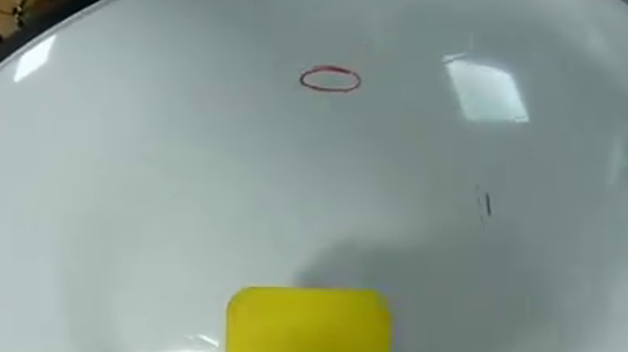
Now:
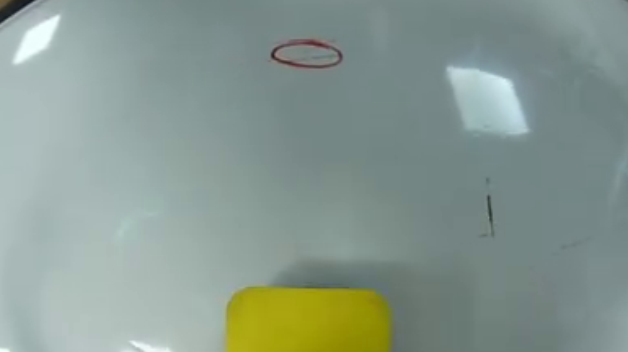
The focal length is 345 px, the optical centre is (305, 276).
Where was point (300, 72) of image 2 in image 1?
[324, 97]
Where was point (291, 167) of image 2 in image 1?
[324, 179]
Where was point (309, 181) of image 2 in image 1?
[339, 191]
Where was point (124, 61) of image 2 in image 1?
[163, 86]
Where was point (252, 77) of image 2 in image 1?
[283, 102]
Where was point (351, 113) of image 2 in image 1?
[369, 132]
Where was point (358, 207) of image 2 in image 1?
[380, 211]
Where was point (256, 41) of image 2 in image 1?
[283, 69]
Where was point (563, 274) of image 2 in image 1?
[552, 257]
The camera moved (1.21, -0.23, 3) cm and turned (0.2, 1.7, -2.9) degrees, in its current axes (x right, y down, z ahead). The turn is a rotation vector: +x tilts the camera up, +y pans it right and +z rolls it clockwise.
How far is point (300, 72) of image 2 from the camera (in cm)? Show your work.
Same point in image 1: (324, 97)
Lens distortion: too large to triangulate
Estimated depth ≈ 13.3 cm
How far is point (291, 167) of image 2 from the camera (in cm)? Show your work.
Same point in image 1: (324, 179)
Lens distortion: small
Without the rotation = (324, 179) rotated by (-0.2, -1.7, 2.9) degrees = (319, 181)
Disparity in x = 319 - 291 = 28 px
Pixels from centre = 319 - 305 = 14 px
Depth = (focal length · move right - pixels from centre · move ahead) / disparity = (345 · 1.21 - 14 · 3) / 28 = (417.45 - 42) / 28 = 375.45 / 28 = 13.4 cm
